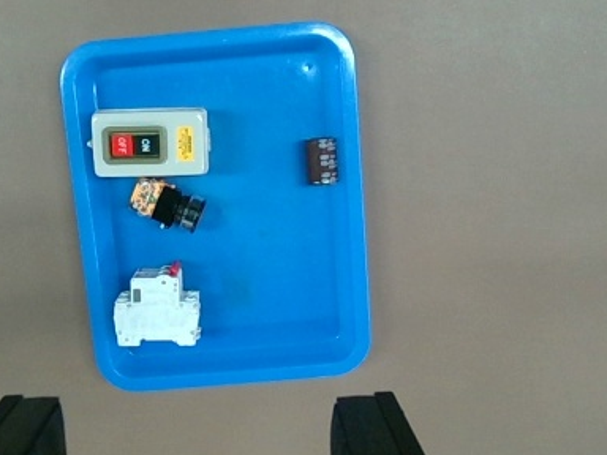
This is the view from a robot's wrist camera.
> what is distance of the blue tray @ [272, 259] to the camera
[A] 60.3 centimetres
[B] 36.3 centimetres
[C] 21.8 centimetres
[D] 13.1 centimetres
[A] 60.3 centimetres
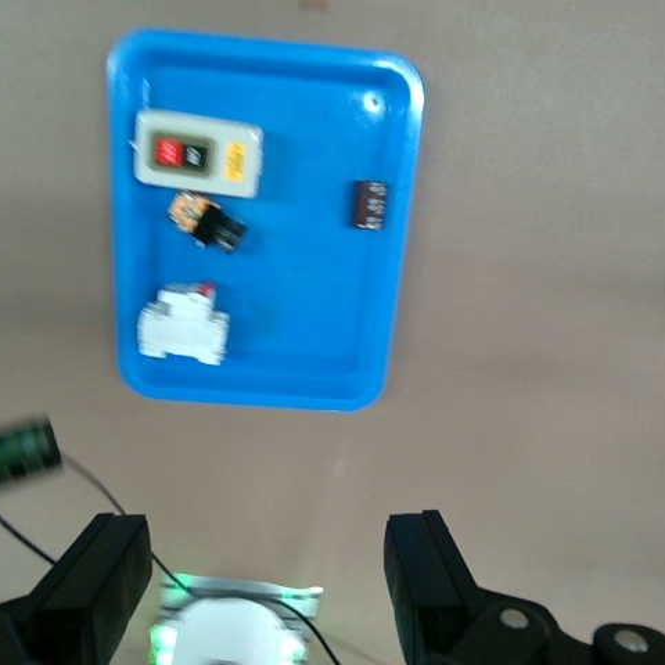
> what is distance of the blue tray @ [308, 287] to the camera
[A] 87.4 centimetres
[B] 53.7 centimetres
[B] 53.7 centimetres
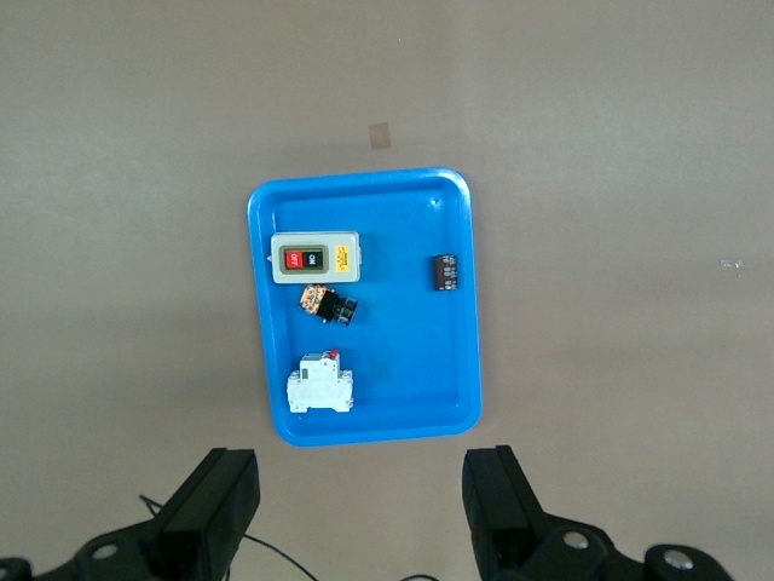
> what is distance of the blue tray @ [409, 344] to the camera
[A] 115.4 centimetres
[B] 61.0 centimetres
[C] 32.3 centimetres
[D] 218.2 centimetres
[B] 61.0 centimetres
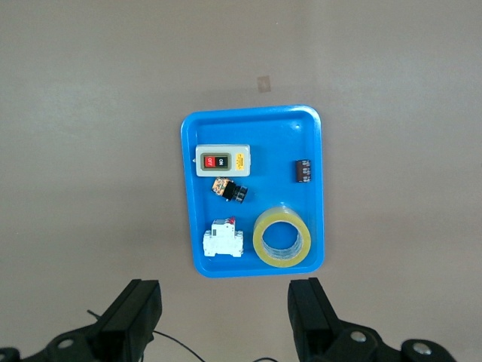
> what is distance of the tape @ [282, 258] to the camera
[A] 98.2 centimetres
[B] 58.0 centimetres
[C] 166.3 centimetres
[B] 58.0 centimetres
